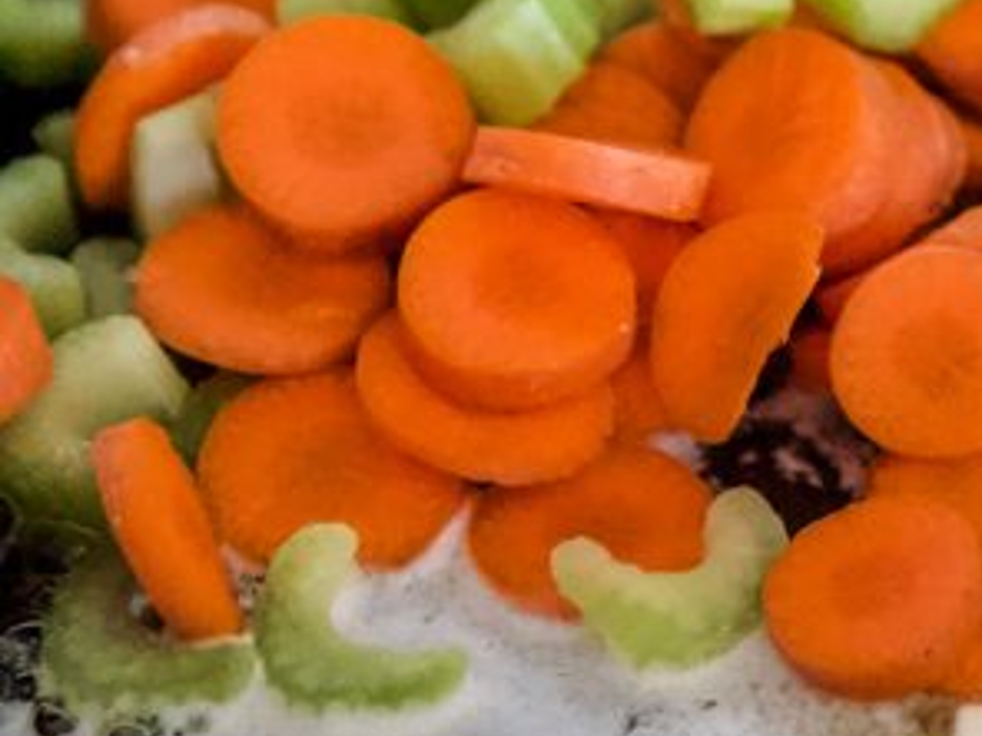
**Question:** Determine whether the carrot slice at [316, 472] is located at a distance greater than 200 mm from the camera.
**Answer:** Yes.

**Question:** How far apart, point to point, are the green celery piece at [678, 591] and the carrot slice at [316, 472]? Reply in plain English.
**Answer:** About 35 mm.

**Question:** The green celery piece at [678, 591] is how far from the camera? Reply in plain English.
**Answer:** 359 mm, roughly.

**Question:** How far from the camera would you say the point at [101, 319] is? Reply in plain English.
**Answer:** 380 mm from the camera.

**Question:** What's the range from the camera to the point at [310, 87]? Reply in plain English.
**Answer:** Looks like 378 mm.

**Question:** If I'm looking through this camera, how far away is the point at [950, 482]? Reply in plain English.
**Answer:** 368 mm from the camera.

